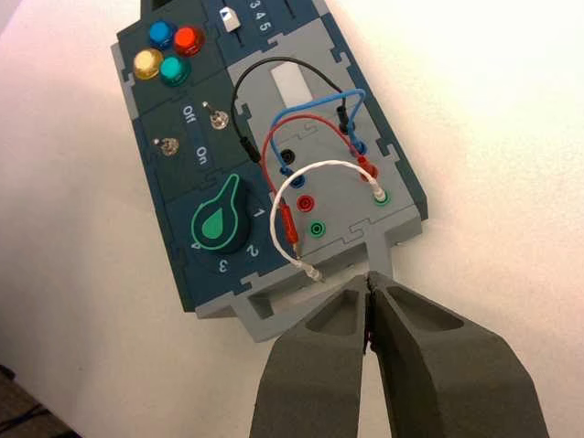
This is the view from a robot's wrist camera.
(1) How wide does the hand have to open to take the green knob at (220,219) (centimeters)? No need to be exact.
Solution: roughly 5 centimeters
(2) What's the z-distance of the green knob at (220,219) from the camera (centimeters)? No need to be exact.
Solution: 31 centimeters.
